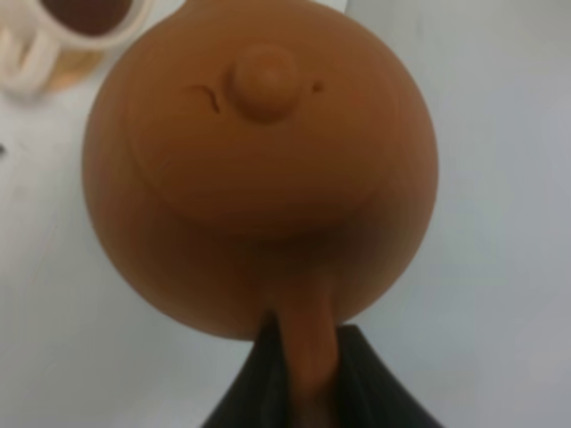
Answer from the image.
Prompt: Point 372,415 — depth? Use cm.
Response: roughly 8.1 centimeters

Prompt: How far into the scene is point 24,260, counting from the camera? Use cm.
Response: roughly 22.9 centimeters

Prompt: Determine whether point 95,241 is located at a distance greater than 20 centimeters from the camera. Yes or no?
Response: yes

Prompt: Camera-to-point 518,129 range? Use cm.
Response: roughly 33.3 centimeters

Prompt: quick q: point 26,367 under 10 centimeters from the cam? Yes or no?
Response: no

